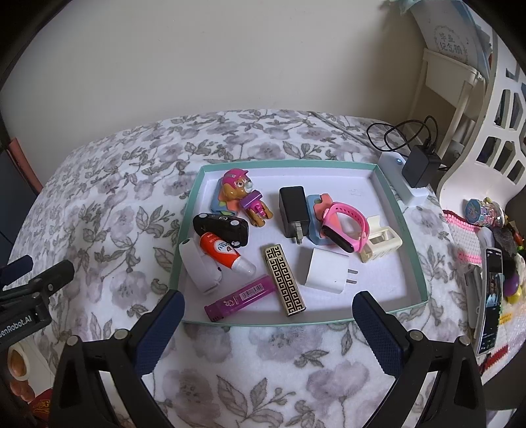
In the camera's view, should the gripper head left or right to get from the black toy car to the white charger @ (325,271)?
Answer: right
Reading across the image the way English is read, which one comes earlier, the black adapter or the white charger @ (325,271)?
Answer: the white charger
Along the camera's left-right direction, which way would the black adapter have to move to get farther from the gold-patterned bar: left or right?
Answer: right
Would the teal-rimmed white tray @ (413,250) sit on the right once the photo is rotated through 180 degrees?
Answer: no
